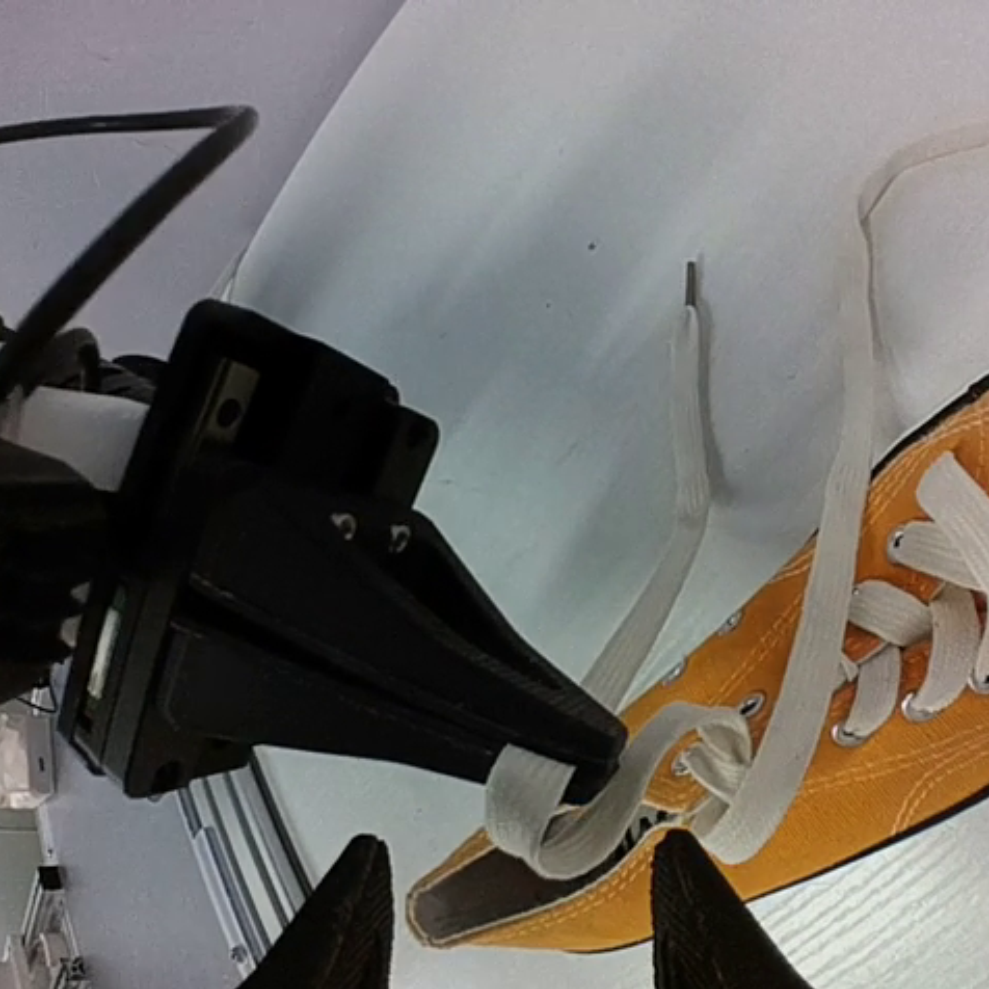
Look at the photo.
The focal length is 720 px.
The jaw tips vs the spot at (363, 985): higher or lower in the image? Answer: The jaw tips are higher in the image.
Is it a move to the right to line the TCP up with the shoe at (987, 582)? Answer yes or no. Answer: Yes.
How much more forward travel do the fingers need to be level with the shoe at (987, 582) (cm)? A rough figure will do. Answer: 4cm or so.
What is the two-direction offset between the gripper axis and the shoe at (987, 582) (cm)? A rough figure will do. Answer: Shift 9cm to the right and 2cm up.
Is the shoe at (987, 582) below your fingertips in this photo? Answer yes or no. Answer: No.
